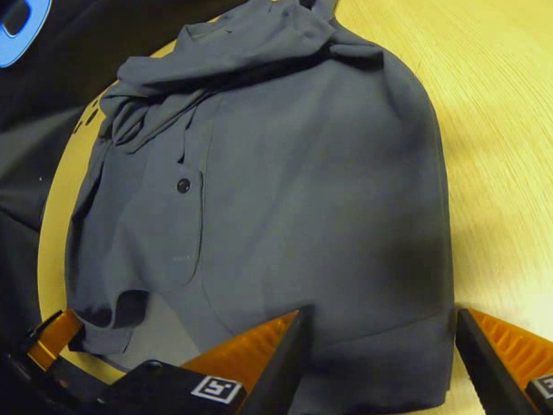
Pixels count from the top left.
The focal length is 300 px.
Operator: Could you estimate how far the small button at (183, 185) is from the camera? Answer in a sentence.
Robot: The estimated depth of the small button at (183, 185) from the camera is 26.7 centimeters.
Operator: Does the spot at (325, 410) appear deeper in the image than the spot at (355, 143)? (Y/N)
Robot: N
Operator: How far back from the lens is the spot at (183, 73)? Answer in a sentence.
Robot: Relative to the camera, the spot at (183, 73) sits at a depth of 29.2 centimeters.
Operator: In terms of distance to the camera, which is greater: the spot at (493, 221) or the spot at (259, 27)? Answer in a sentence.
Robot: Between the spot at (493, 221) and the spot at (259, 27), the more distant from the lens is the spot at (259, 27).
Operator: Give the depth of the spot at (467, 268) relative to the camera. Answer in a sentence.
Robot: The z-distance from the camera to the spot at (467, 268) is 13.8 centimeters.
